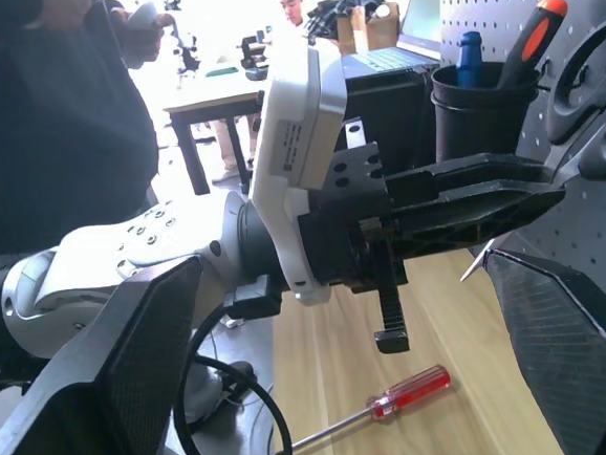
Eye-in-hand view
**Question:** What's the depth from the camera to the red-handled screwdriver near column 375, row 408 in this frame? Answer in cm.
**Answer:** 36.9

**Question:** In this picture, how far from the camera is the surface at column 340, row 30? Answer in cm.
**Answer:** 152.6

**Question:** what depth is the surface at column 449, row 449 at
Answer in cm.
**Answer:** 32.7

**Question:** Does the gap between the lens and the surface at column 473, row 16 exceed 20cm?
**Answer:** Yes

